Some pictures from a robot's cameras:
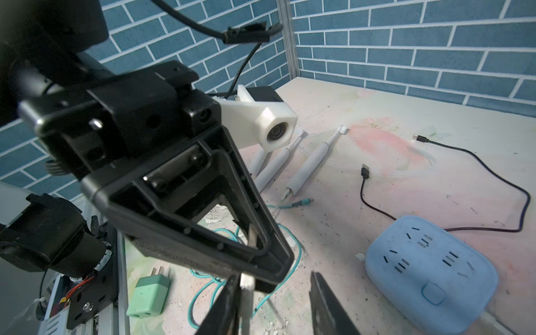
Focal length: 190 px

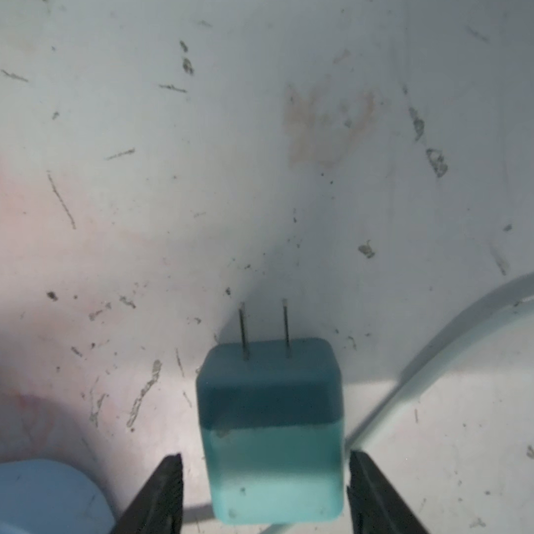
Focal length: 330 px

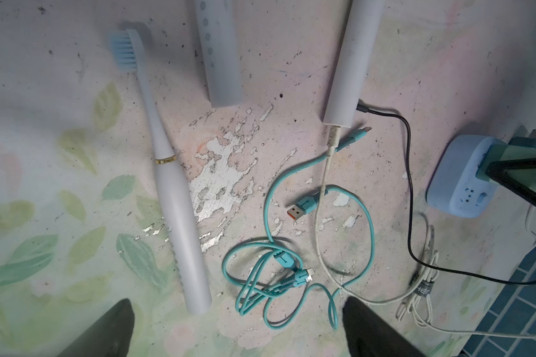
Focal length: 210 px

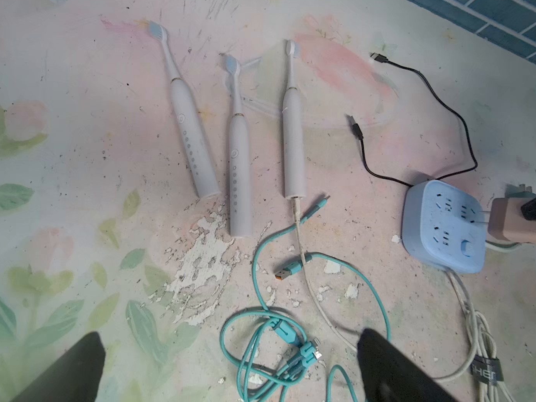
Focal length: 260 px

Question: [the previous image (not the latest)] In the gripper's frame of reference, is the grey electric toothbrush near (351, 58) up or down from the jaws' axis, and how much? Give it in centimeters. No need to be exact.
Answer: 9 up

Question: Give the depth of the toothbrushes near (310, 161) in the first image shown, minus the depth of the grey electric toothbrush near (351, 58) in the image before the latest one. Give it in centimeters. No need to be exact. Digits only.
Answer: 22

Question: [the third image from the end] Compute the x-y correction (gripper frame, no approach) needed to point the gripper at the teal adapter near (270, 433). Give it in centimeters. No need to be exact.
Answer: 0 right and 1 up

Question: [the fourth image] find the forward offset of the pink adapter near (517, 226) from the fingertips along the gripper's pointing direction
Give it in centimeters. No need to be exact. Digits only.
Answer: 15

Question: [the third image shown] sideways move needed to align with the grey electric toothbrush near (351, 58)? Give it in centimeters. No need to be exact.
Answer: 9 right

